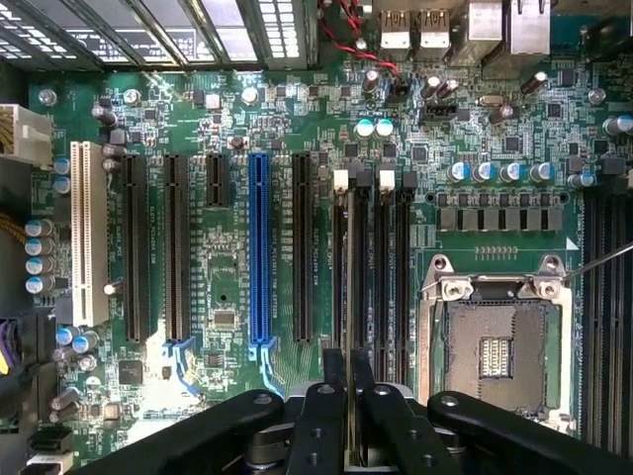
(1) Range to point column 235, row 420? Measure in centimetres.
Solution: roughly 9 cm
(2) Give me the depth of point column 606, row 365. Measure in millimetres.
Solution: roughly 193 mm
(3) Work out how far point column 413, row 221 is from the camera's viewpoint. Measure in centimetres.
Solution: roughly 19 cm
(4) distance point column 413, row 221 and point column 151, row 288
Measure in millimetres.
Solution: roughly 134 mm
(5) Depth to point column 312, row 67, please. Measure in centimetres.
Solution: roughly 19 cm
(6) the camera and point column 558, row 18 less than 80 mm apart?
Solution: no
